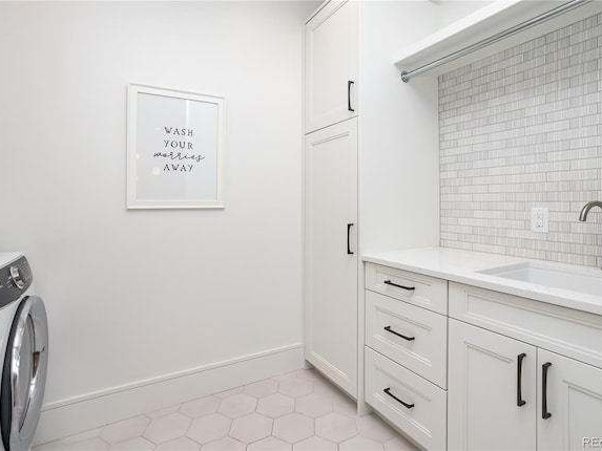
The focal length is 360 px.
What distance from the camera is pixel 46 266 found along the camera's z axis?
1.76m

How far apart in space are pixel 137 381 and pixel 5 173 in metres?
1.21

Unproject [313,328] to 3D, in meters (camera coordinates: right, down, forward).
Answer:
(0.08, 0.67, 2.31)

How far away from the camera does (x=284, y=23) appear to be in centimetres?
232

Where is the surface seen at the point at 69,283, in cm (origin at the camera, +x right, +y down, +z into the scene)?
(-114, 29, 181)

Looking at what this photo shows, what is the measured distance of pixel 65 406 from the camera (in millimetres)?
1798

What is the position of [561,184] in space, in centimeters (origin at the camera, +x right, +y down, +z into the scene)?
(115, -18, 152)

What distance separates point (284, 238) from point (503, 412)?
1.52 metres

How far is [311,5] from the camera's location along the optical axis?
2399 millimetres

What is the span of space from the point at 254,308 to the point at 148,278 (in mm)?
660

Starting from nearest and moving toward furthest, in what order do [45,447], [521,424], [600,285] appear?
[521,424] < [600,285] < [45,447]

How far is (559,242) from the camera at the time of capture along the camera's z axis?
1545mm

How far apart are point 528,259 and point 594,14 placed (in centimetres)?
105

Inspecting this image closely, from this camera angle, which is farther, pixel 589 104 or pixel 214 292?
pixel 214 292

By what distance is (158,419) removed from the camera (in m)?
1.92

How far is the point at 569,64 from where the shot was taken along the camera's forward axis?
4.87 ft

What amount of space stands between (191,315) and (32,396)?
79 centimetres

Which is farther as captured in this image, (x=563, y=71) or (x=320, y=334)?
(x=320, y=334)

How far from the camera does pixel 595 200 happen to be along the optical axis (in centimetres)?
140

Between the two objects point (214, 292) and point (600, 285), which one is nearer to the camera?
point (600, 285)

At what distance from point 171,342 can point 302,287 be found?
0.86 m

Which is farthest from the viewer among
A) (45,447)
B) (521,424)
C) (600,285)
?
(45,447)

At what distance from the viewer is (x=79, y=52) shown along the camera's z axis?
70.8 inches
